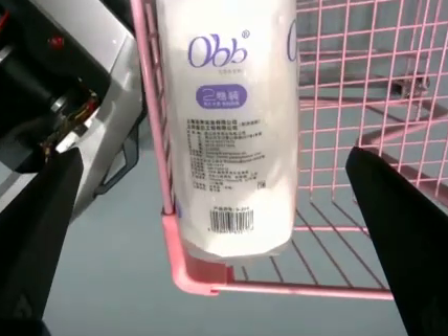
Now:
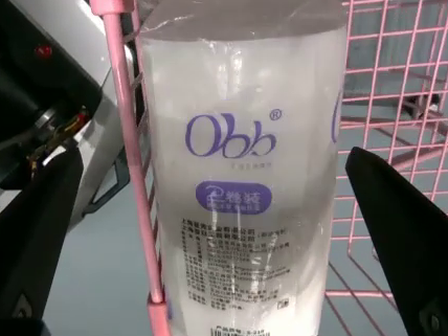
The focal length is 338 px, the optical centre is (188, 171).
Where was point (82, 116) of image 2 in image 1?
[91, 104]
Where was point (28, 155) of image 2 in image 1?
[41, 142]
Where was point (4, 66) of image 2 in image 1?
[20, 58]
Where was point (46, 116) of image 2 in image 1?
[58, 104]
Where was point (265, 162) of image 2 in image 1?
[240, 68]
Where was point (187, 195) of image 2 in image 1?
[190, 98]
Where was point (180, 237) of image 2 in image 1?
[186, 135]
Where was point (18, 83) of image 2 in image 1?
[32, 72]
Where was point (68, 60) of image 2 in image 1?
[79, 49]
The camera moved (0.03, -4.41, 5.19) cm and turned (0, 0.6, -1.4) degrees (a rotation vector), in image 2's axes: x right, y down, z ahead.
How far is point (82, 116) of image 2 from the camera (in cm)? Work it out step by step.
Match in image 1: (91, 104)
Lens distortion: small
With the camera's turn undone = (91, 104) rotated by (0, -0.6, 1.4) degrees = (89, 101)
Shift in y = 101 − 116 = -15 px
Pixels from centre = 101 − 171 = -70 px
Depth = (focal length × move down − pixels from centre × move ahead) ÷ shift = (338 × (-4.41) − (-70) × 5.19) ÷ (-15) = (-1490.58 − (-363.3)) ÷ (-15) = -1127.28 ÷ (-15) = 75.2 cm
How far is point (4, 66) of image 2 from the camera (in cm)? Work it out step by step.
Match in image 1: (20, 58)
Lens distortion: small
With the camera's turn undone = (20, 58) rotated by (0, -0.6, 1.4) degrees = (18, 53)
Shift in x = 18 − 4 = 14 px
Pixels from centre = 18 − 188 = -170 px
Depth = (focal length × move right − pixels from centre × move ahead) ÷ shift = (338 × 0.03 − (-170) × 5.19) ÷ 14 = (10.14 − (-882.3)) ÷ 14 = 892.44 ÷ 14 = 63.7 cm
